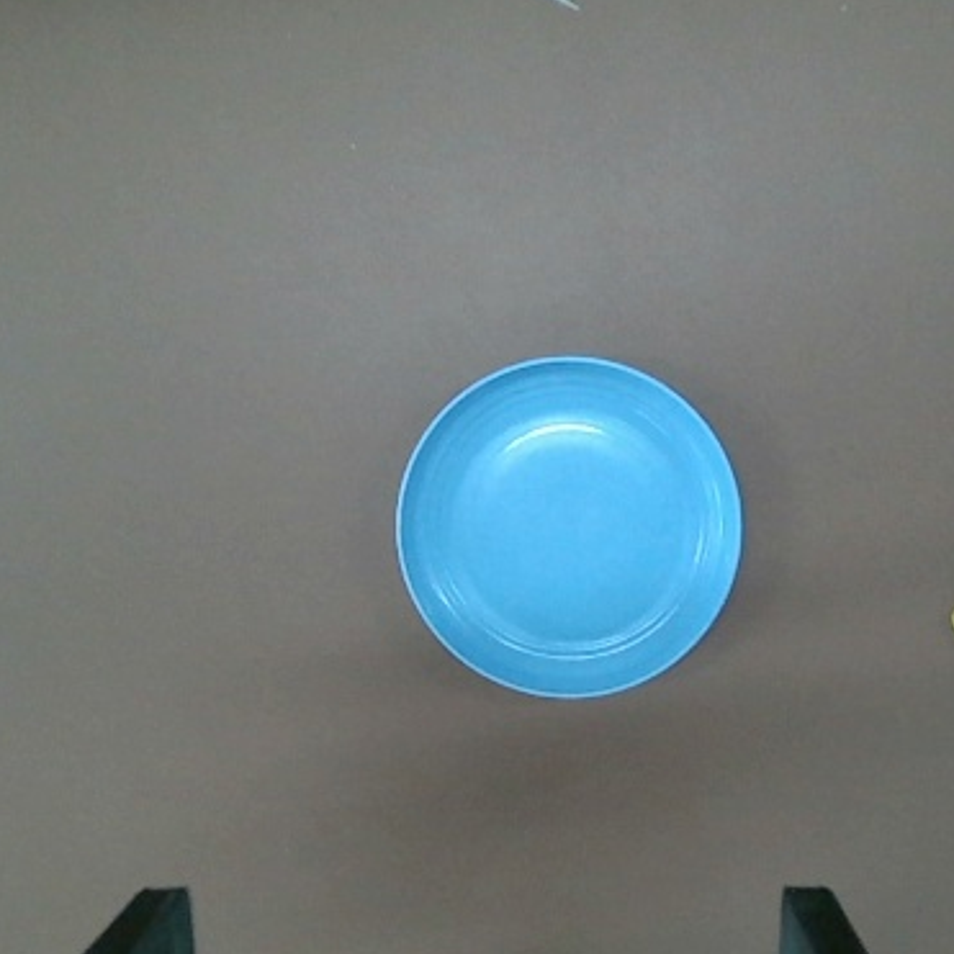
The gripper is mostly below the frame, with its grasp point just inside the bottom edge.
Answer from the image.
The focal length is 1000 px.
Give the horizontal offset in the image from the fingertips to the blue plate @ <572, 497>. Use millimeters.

Close to 21 mm to the right.

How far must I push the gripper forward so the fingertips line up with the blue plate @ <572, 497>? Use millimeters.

The blue plate @ <572, 497>: 429 mm.

